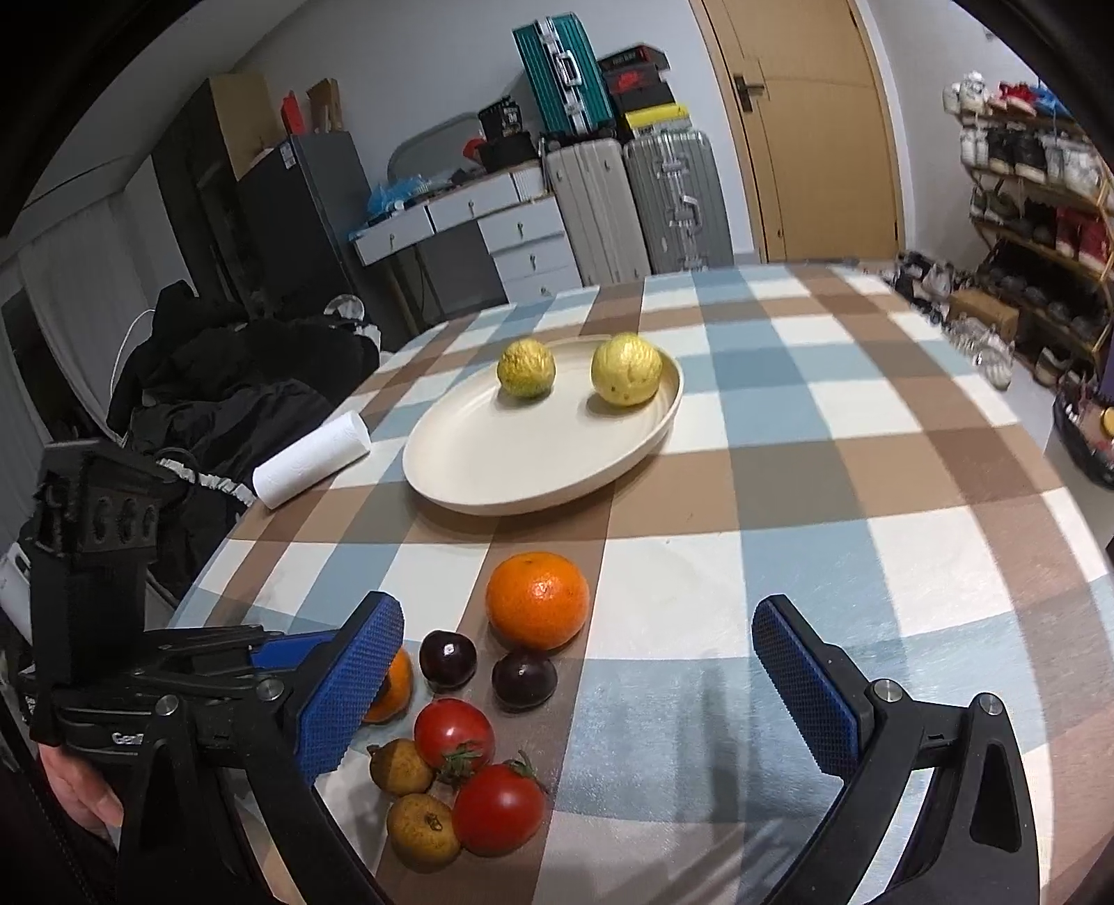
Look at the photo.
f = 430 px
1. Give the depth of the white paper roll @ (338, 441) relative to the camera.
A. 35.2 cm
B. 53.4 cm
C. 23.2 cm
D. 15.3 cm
A
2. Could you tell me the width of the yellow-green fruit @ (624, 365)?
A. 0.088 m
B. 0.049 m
B
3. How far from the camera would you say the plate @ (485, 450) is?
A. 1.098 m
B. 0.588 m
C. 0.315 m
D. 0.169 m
C
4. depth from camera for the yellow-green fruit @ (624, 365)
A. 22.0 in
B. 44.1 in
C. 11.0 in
C
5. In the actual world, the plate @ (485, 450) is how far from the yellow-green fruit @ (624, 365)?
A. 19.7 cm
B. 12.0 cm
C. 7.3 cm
B
